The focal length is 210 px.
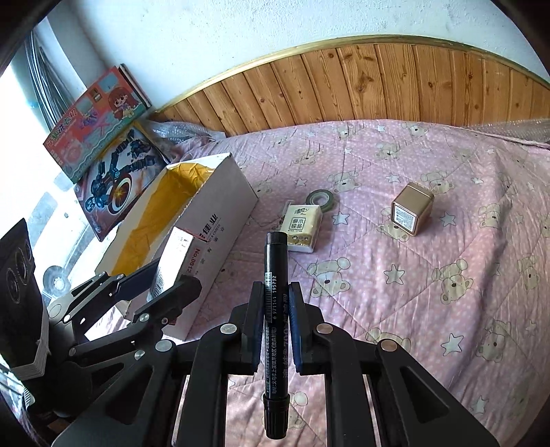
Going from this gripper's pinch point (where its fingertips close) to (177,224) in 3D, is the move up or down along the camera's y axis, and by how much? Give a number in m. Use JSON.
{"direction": "up", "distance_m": 0.049}

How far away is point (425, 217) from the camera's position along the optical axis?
0.239 metres

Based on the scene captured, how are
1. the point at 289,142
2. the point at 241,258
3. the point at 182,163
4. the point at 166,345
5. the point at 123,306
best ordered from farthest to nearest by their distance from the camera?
the point at 289,142 → the point at 182,163 → the point at 241,258 → the point at 123,306 → the point at 166,345

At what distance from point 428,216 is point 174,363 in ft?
1.096

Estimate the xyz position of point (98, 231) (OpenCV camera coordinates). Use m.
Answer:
(-0.710, -0.007, 0.633)

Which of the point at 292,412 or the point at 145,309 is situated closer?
the point at 145,309

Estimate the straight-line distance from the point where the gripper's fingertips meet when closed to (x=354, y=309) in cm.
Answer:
15.3

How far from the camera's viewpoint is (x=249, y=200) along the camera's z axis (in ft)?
1.290

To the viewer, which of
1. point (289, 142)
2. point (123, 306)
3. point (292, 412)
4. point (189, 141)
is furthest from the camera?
point (189, 141)

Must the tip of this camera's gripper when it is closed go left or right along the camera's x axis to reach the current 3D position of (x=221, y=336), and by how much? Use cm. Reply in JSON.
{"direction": "left", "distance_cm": 2.2}

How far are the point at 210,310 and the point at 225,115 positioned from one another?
62.3 centimetres

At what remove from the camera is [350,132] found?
0.450 meters

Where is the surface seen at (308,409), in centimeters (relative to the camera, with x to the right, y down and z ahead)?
(3.8, 20.1, 17.8)

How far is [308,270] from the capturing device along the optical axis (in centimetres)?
29.1

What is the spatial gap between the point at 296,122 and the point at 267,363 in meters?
0.620

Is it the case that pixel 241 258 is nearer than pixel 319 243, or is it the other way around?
pixel 319 243

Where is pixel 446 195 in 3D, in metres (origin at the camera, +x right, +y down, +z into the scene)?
(0.284, -0.062, 0.261)

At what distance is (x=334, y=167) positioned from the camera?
39.5 cm

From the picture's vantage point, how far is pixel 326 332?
7.6 cm

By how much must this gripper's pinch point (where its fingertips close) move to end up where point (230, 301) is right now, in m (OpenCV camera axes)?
(-0.068, 0.067, 0.178)

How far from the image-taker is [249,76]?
18.87 inches

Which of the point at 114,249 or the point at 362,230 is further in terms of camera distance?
the point at 114,249

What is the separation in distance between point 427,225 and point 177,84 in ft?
2.756

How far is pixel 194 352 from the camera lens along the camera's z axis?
0.224 feet

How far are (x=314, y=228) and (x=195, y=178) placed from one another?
294 millimetres

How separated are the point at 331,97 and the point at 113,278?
578 millimetres

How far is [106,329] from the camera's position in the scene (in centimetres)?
37.2
